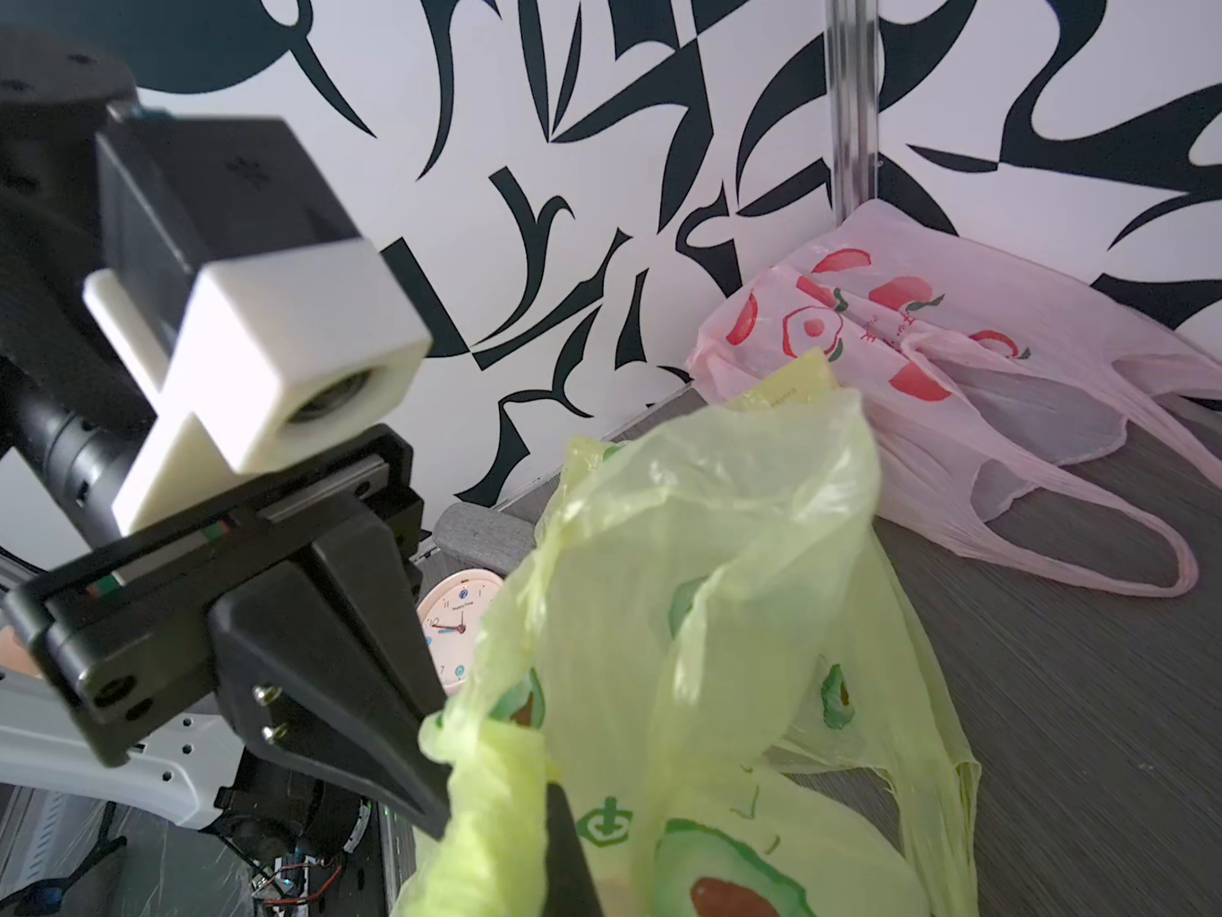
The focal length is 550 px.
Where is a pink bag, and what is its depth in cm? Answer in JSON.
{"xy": [1004, 370], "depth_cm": 45.8}
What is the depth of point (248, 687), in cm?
13.2
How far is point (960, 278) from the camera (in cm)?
51.9
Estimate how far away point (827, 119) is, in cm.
59.5
